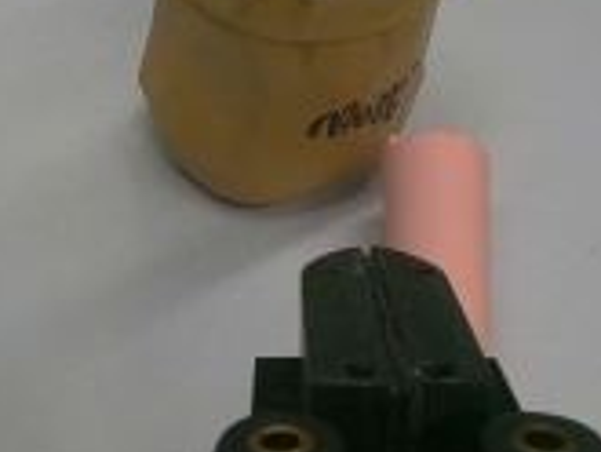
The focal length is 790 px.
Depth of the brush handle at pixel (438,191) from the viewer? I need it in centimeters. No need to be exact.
21 centimeters
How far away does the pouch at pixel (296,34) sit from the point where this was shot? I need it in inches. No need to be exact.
8 inches
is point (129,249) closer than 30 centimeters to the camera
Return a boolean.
true
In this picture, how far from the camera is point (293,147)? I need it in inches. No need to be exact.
9 inches
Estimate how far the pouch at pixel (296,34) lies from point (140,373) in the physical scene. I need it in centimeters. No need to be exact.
9 centimeters
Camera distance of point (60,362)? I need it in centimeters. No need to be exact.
20 centimeters
